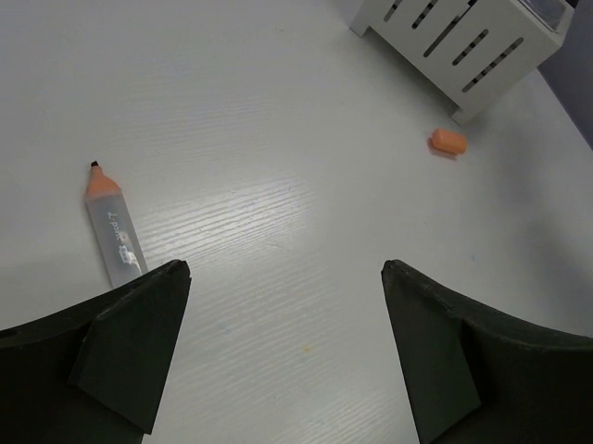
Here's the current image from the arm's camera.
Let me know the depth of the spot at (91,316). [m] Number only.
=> 0.088
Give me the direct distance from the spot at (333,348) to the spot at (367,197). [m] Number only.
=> 0.148
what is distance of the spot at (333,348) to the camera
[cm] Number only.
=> 28.1
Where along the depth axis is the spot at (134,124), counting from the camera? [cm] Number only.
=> 28.6
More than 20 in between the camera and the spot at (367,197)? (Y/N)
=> N
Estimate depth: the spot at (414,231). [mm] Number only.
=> 360
